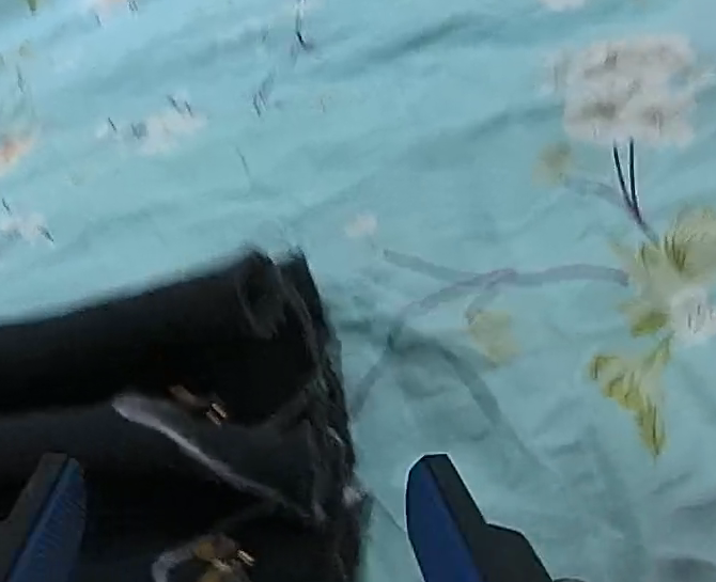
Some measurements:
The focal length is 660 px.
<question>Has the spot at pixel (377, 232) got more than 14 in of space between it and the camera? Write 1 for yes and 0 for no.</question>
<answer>0</answer>
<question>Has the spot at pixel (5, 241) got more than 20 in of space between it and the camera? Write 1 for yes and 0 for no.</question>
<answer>0</answer>
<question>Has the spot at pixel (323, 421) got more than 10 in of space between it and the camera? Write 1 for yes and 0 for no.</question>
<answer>0</answer>
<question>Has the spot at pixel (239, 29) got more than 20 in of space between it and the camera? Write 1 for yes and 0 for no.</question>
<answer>0</answer>
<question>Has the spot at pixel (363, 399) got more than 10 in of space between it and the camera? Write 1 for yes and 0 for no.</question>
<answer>0</answer>
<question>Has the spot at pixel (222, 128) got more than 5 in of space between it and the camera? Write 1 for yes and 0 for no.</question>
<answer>1</answer>
